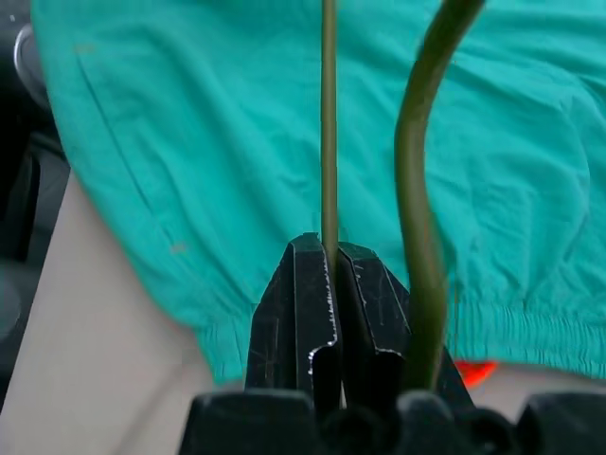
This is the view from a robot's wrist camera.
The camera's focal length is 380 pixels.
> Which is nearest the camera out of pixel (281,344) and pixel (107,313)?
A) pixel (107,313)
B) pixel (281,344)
B)
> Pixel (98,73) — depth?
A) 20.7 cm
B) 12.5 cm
A)
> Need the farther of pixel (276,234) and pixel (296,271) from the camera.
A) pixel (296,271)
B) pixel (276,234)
B)
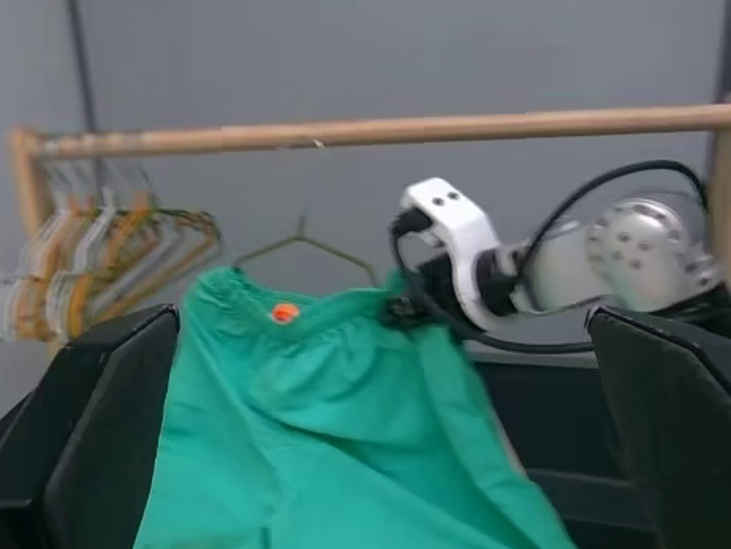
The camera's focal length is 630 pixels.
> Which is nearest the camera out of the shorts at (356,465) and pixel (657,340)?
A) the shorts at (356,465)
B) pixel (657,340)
B)
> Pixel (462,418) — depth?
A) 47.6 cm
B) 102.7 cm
A)
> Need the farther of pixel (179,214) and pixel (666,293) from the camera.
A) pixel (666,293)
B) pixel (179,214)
B)
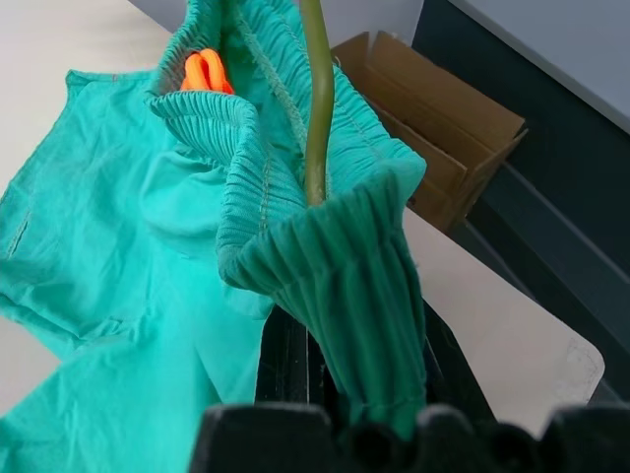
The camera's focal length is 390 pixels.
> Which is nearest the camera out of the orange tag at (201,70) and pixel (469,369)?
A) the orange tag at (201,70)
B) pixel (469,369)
B)
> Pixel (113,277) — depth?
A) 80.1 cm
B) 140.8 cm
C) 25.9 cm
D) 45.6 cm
C)
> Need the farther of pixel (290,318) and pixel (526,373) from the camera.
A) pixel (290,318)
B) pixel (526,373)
B)
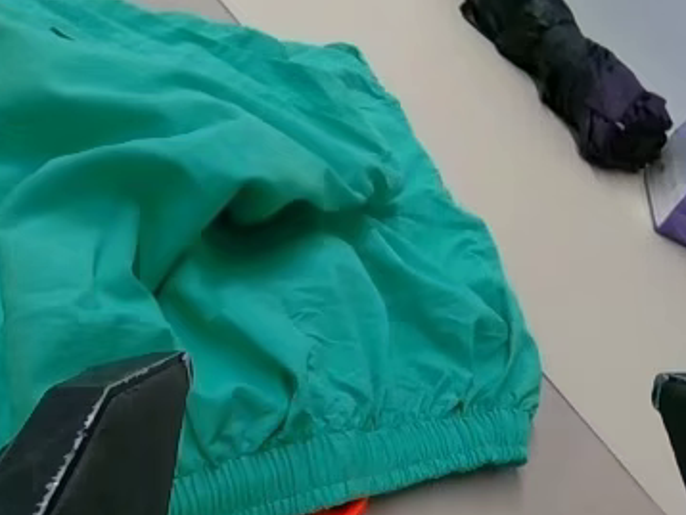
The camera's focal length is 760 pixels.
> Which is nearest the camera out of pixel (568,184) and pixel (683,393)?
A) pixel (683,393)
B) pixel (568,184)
A)
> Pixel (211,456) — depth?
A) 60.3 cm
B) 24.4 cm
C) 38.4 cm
B)
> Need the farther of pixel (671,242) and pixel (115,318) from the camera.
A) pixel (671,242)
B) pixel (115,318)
A)
